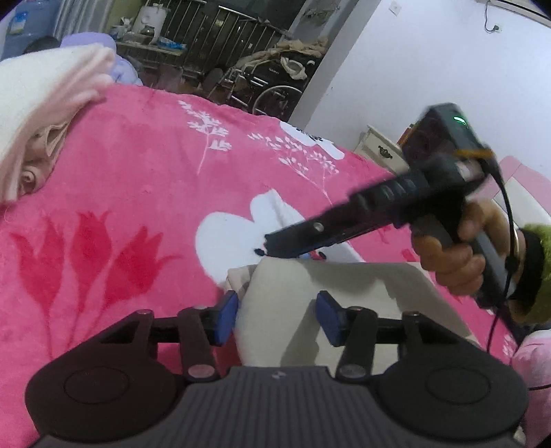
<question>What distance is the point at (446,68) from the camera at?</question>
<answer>1261 millimeters</answer>
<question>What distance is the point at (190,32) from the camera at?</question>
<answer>2100 millimeters</answer>
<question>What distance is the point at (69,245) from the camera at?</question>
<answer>145 millimeters</answer>
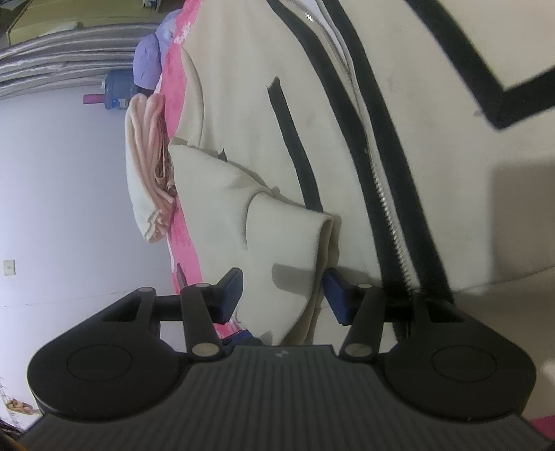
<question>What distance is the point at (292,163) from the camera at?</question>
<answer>196 millimeters</answer>
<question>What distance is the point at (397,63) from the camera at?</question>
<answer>113 millimeters</answer>
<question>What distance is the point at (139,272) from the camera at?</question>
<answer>1245 millimeters</answer>
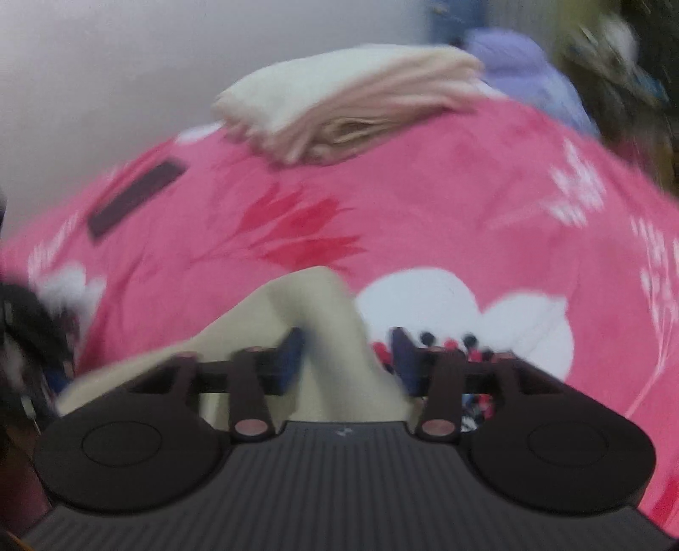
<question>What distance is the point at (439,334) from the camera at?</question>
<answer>210 millimeters</answer>
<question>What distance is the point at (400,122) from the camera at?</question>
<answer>380 millimeters</answer>
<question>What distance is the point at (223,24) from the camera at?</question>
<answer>819 millimeters</answer>
